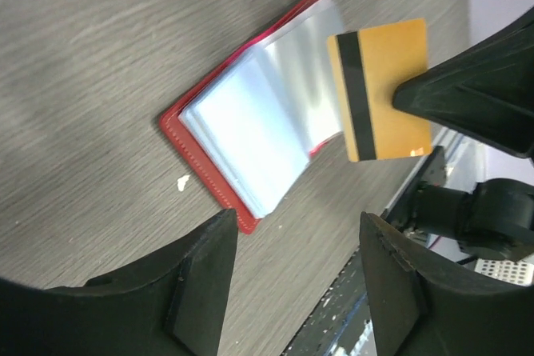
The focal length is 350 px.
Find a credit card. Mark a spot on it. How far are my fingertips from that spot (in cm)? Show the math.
Where the fingertips would meet: at (295, 217), depth ≈ 14.9 cm
Credit card: at (379, 54), depth ≈ 19.3 cm
Forward = object depth − fingertip depth = 19.3 − 14.9 = 4.4 cm
Right of the fingertips ≈ 4.6 cm
Down from the fingertips ≈ -8.6 cm
Total distance = √(forward² + right² + down²) = √(4.4² + 4.6² + (-8.6)²) = 10.7 cm
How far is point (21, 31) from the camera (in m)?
0.140
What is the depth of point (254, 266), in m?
0.264
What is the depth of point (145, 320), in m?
0.063
